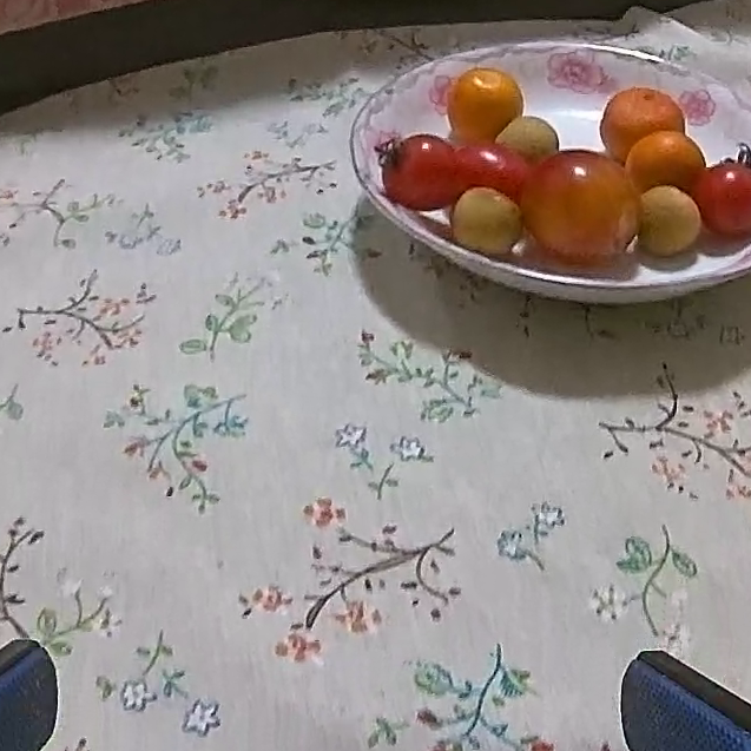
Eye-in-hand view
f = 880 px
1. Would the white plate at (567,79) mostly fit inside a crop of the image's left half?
no
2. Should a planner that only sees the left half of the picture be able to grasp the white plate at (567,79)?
no
